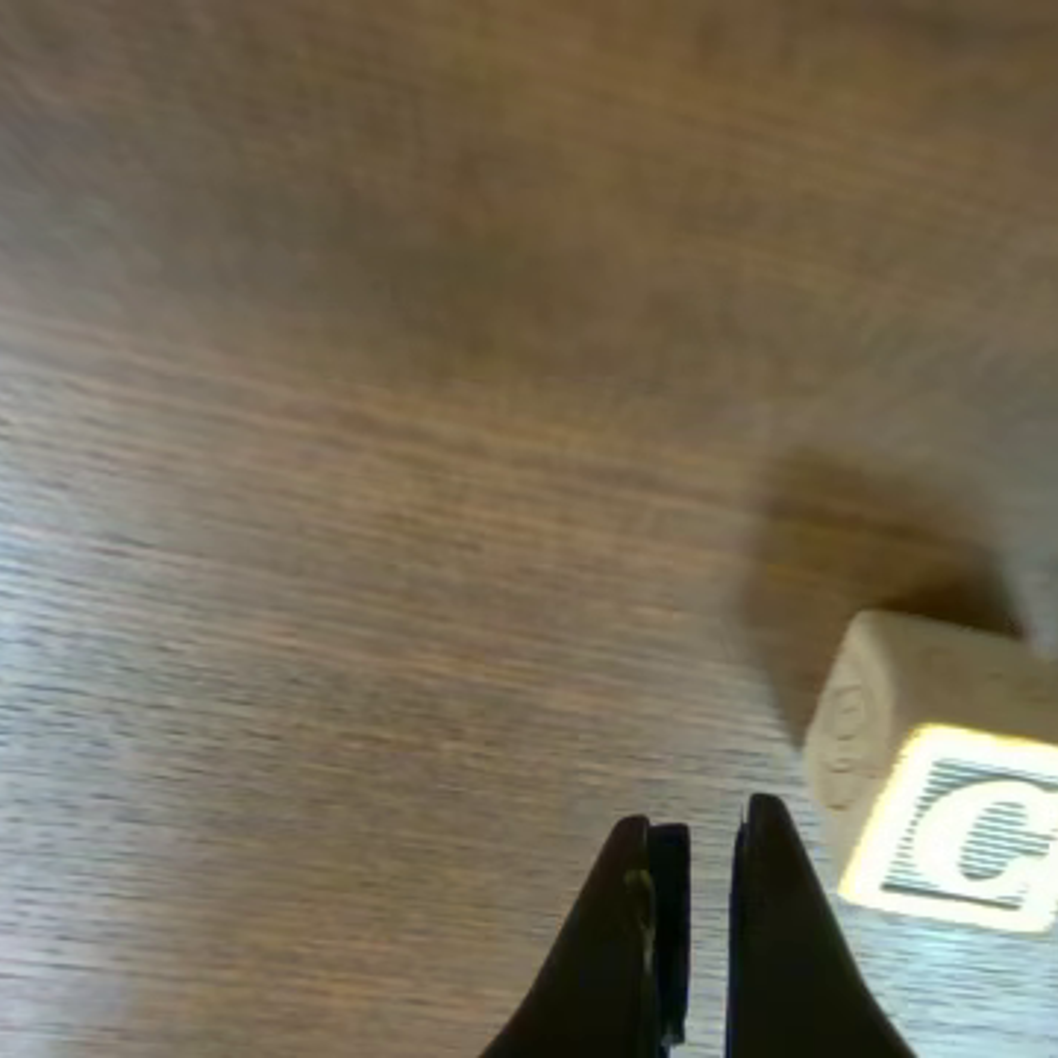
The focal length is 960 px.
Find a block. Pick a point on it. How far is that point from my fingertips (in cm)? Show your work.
Where the fingertips would meet: at (666, 868), depth ≈ 9.5 cm
Block: at (962, 765), depth ≈ 11.9 cm
Forward = object depth - fingertip depth = 11.9 - 9.5 = 2.4 cm
Right of the fingertips ≈ 3.7 cm
Down from the fingertips ≈ -0.4 cm
Distance = √(forward² + right² + down²) = √(2.4² + 3.7² + (-0.4)²) = 4.4 cm
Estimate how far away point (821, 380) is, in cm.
13.0
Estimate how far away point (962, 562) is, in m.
0.141
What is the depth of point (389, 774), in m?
0.150
